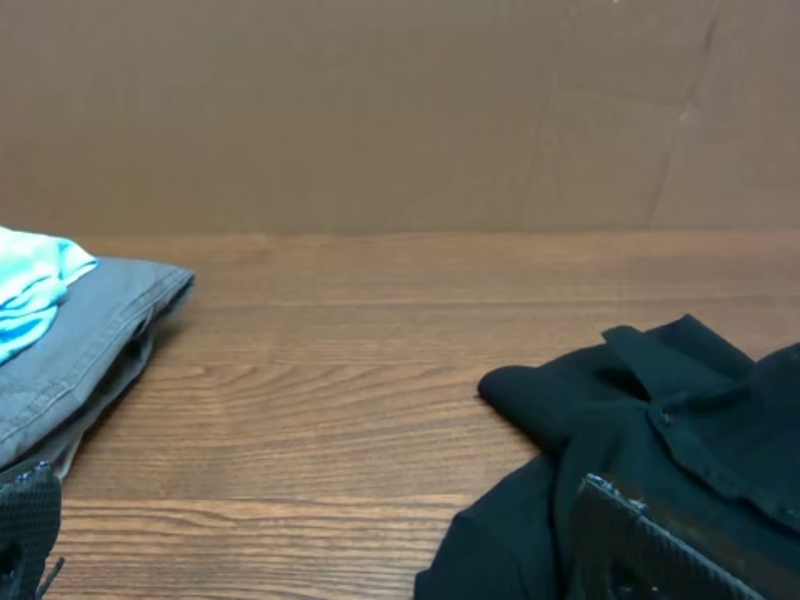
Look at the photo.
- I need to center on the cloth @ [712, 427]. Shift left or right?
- I'm going with right.
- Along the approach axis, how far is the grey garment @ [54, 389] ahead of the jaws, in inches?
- The grey garment @ [54, 389]: 6.7 inches.
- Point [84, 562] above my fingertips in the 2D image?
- No.
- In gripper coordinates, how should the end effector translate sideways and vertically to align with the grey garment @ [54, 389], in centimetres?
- Move 14.5 centimetres to the left and 9.9 centimetres down.
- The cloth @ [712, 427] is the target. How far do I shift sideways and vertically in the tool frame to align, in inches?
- Aligning the claw with the cloth @ [712, 427] in the gripper's frame takes 9.2 inches to the right and 5.3 inches down.
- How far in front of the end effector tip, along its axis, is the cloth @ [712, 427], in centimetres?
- The cloth @ [712, 427] is 18.3 centimetres ahead.
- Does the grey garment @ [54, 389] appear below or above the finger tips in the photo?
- The grey garment @ [54, 389] appears above the finger tips in the photo.
